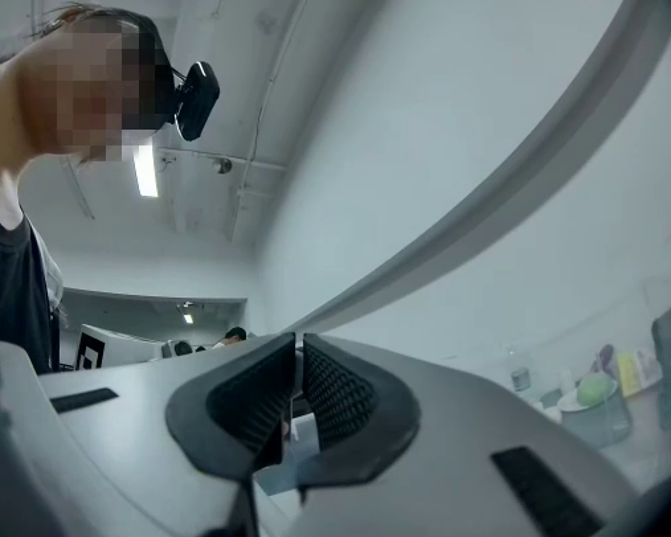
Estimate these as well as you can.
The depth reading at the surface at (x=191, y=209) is 2.39 metres.
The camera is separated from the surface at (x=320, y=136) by 1.44 metres.
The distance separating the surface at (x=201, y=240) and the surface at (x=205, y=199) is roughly 0.79 metres.
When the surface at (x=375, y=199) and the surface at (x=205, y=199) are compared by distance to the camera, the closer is the surface at (x=375, y=199).
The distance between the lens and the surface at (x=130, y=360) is 0.09 metres.
